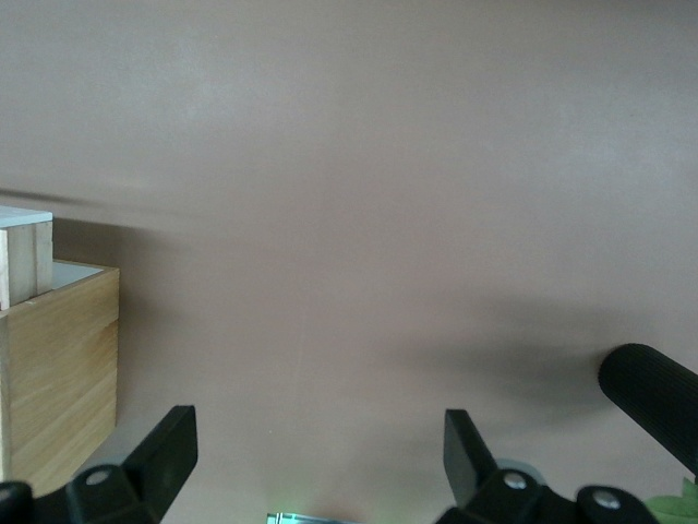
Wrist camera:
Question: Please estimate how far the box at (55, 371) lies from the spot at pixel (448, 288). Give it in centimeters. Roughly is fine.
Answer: About 49 centimeters, straight-line.

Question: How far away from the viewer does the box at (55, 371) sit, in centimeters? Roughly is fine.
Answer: Its depth is about 48 centimeters.

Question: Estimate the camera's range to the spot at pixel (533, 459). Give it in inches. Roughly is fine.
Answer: 25 inches or so.

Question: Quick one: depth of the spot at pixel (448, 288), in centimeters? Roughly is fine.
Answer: 58 centimeters from the camera.

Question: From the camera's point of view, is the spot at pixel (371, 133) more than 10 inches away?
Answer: Yes

